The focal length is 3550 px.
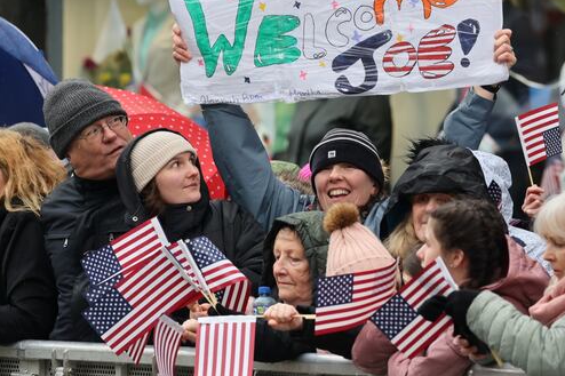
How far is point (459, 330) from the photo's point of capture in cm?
1186

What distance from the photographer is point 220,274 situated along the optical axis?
43.2ft

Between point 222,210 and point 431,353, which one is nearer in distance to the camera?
point 431,353

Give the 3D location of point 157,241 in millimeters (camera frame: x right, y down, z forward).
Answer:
(-470, 202, 13346)

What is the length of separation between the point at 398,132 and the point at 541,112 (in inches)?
449

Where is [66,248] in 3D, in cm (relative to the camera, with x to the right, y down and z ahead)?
(-92, 26, 1515)

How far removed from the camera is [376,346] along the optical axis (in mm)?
12465

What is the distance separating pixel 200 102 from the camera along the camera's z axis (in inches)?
639

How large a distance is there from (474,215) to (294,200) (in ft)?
13.6

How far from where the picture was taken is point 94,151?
15.9m

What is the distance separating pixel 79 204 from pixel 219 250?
2.19 meters

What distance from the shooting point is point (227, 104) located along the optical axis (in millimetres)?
16195

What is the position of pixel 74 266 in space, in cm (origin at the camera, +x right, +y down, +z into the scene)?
(-88, 33, 1509)

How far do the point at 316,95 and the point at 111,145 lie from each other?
95 centimetres

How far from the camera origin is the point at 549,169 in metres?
25.6

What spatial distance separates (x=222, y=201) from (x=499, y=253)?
2.93 m

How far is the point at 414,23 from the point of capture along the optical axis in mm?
15562

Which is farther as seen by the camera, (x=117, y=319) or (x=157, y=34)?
(x=157, y=34)

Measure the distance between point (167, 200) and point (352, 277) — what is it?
2379 millimetres

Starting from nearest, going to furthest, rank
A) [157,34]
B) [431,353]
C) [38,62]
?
[431,353], [38,62], [157,34]

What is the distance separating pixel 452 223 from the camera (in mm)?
12366

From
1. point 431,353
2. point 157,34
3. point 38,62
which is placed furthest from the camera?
point 157,34

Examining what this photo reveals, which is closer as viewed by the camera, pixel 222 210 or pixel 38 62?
pixel 222 210
